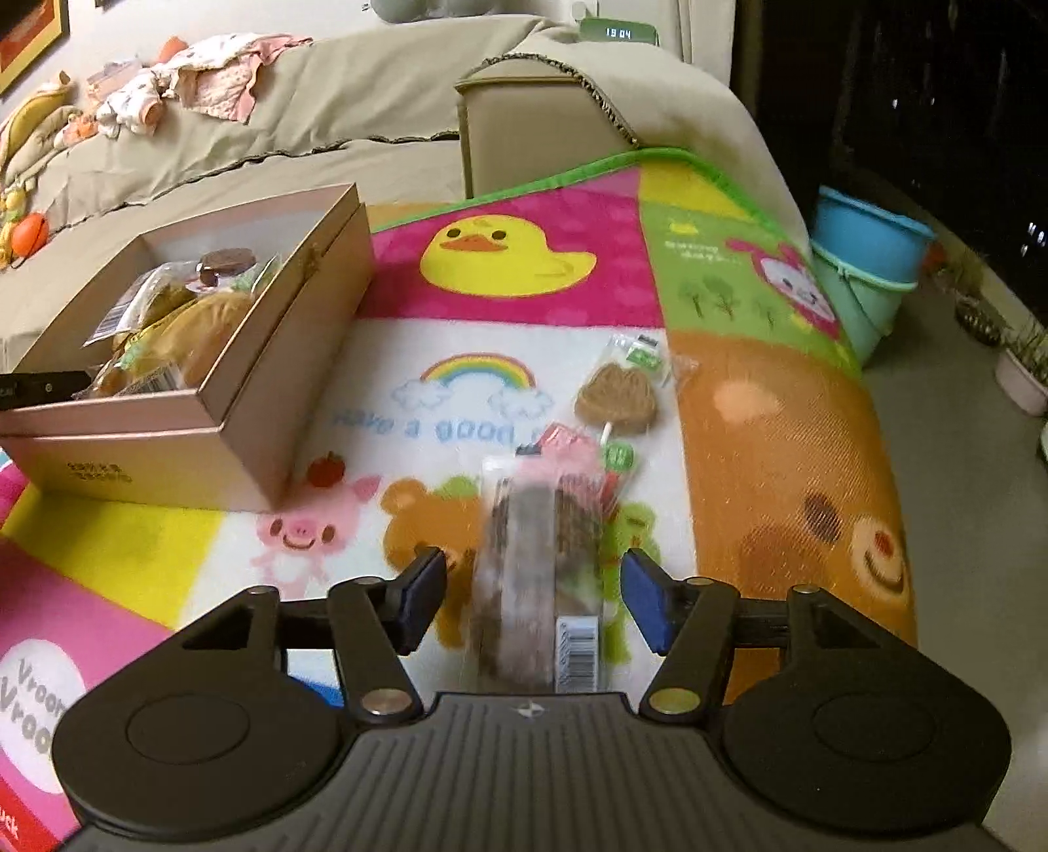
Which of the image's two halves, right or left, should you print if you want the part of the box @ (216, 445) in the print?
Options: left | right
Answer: left
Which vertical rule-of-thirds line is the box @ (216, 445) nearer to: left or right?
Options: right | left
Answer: left
